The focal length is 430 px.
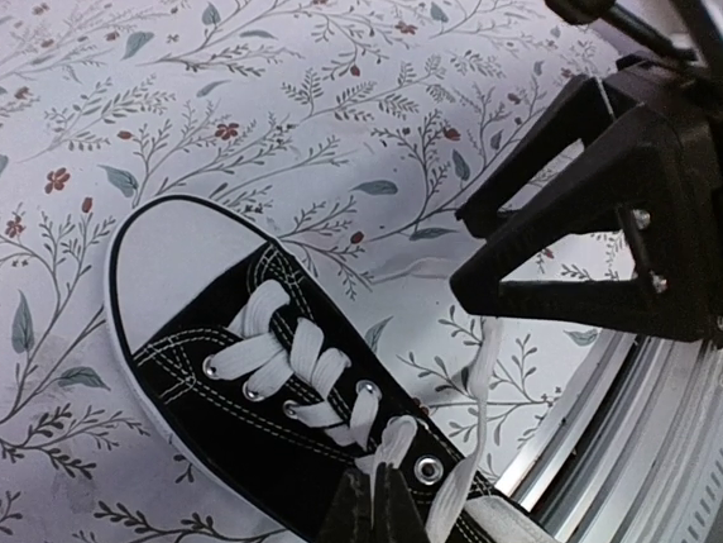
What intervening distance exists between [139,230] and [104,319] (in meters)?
0.055

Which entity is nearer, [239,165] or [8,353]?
[8,353]

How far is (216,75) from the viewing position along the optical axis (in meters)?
0.249

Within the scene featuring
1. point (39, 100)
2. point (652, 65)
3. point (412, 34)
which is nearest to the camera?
point (652, 65)

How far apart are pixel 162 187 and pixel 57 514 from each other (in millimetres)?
171

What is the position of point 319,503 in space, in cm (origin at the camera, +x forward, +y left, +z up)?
(14.5, 1.6, -8.7)

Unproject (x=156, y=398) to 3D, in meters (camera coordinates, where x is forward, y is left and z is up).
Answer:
(0.147, 0.078, -0.048)

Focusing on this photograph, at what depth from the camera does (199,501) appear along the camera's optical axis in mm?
158

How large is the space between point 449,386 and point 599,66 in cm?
37.8

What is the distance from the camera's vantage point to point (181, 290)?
0.496 feet

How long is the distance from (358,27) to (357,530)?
32.8 centimetres

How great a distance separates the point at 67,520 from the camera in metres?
0.139

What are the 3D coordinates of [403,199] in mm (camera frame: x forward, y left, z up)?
(241, -24, 41)

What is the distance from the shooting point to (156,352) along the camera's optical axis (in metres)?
0.146

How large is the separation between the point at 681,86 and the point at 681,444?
0.243 meters

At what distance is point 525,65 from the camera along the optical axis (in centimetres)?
32.9

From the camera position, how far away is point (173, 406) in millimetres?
146

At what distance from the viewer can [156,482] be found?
15.7cm

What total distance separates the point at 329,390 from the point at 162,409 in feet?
0.217

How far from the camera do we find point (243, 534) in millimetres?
157

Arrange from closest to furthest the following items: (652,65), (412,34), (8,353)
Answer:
(652,65), (8,353), (412,34)

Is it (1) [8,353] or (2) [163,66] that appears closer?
(1) [8,353]
